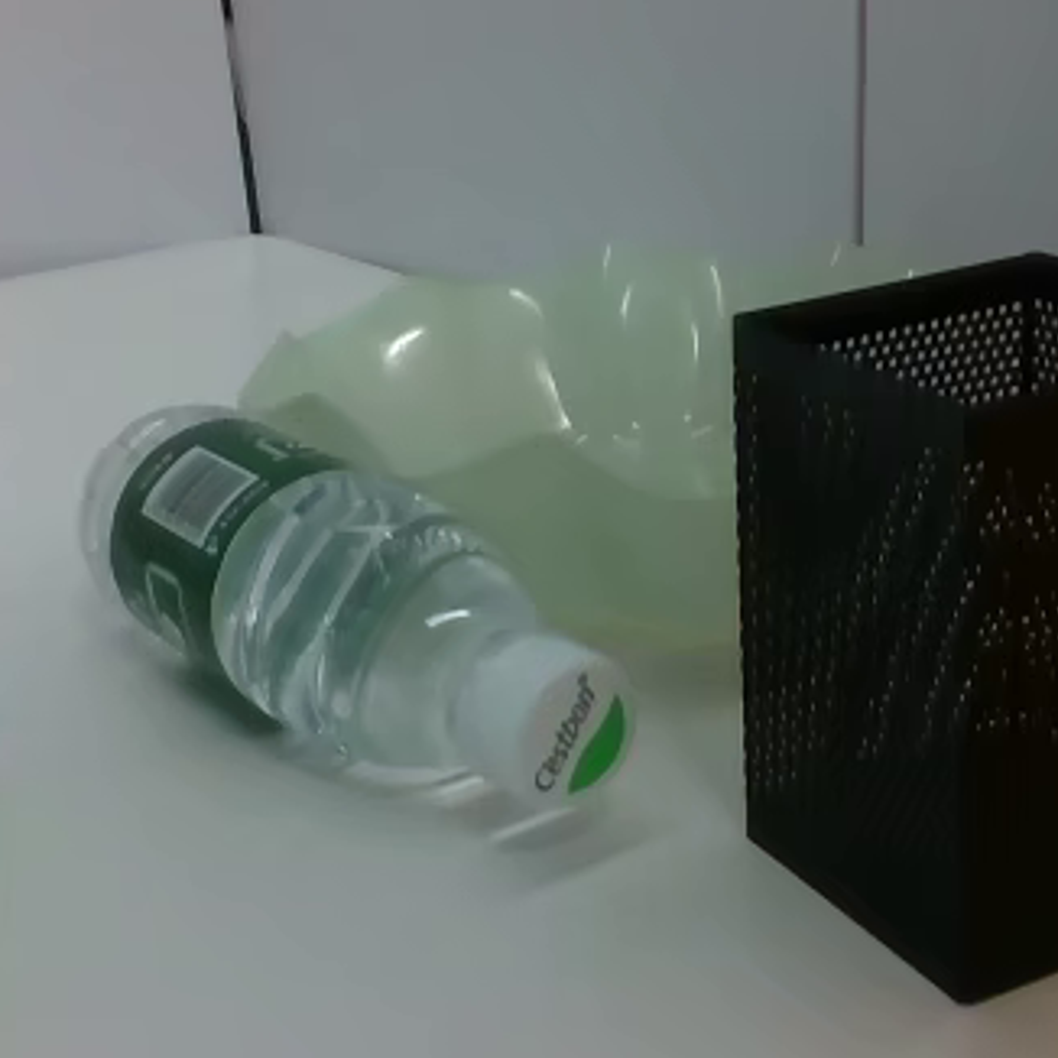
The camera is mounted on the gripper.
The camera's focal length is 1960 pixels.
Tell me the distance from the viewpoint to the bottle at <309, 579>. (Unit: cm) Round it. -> It's roughly 42 centimetres from the lens.
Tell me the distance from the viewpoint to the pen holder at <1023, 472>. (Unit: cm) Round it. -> It's roughly 31 centimetres from the lens.
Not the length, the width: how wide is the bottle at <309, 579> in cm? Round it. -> About 6 centimetres across.
